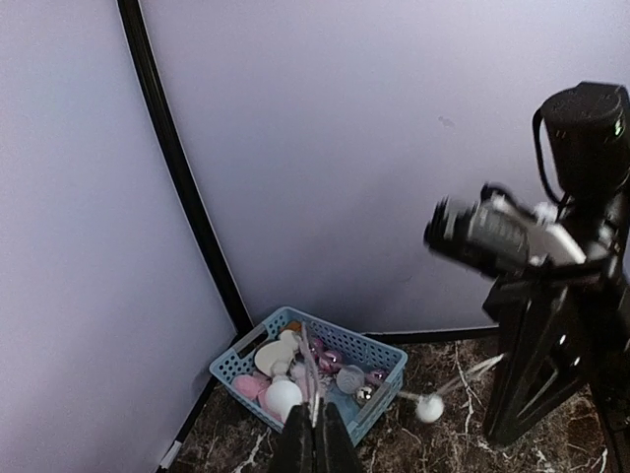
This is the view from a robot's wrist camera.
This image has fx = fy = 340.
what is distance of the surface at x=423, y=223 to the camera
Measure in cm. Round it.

about 57cm

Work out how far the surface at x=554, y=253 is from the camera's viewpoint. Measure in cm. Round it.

about 15cm

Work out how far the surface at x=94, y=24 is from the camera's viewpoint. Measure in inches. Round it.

about 17in

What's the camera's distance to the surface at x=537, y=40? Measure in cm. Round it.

about 36cm

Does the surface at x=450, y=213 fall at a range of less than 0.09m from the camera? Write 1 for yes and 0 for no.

0

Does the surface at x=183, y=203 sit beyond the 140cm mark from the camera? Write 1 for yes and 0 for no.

0

